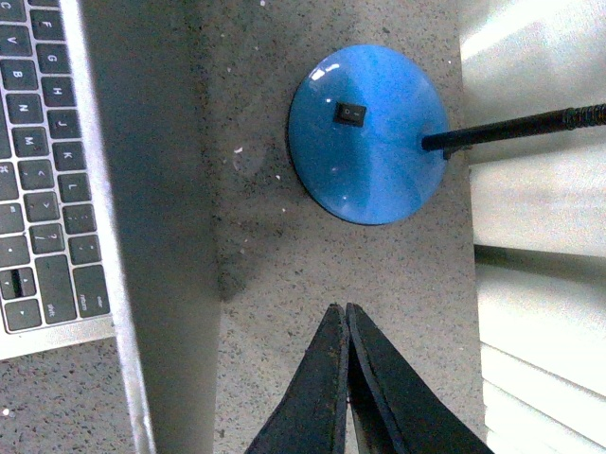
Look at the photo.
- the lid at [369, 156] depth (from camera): 0.277 metres
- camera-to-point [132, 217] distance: 0.080 metres
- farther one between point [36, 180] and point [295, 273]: point [295, 273]
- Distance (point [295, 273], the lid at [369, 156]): 0.103 metres
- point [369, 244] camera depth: 0.309 metres
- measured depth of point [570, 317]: 0.271 metres
